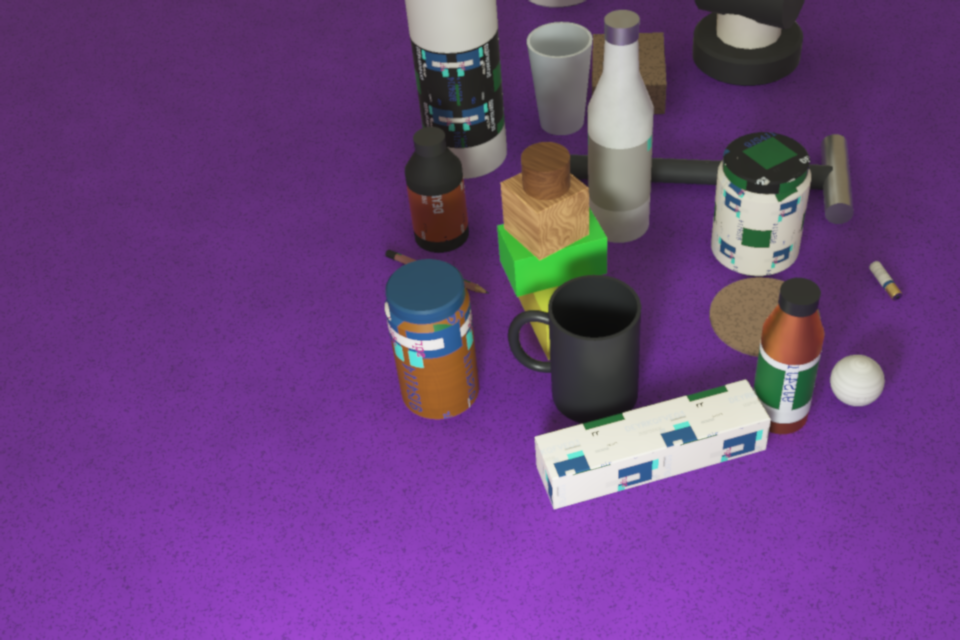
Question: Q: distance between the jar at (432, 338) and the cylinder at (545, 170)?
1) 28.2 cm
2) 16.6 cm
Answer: 2

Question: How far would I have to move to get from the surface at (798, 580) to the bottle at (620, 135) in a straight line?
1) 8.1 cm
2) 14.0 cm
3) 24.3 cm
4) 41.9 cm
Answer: 4

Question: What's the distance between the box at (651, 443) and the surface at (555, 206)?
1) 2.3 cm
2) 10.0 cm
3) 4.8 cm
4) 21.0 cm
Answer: 4

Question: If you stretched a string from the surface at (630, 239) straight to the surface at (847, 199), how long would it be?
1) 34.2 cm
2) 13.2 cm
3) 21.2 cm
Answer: 3

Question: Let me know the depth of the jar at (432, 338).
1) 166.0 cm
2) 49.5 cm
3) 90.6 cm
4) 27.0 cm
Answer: 3

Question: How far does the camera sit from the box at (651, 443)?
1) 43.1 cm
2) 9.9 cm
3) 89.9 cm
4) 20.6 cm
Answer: 3

